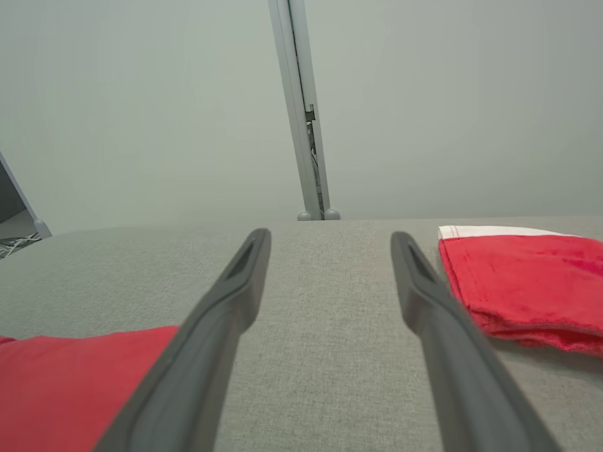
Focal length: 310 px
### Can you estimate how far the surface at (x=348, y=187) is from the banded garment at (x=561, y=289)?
57.9 cm.

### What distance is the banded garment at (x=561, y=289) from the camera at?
20.6 cm.

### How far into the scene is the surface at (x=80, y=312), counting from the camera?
35.6 cm.

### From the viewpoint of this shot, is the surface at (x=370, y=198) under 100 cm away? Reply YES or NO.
YES.

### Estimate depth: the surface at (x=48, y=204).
111.4 cm.

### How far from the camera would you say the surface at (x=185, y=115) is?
78.3 cm.

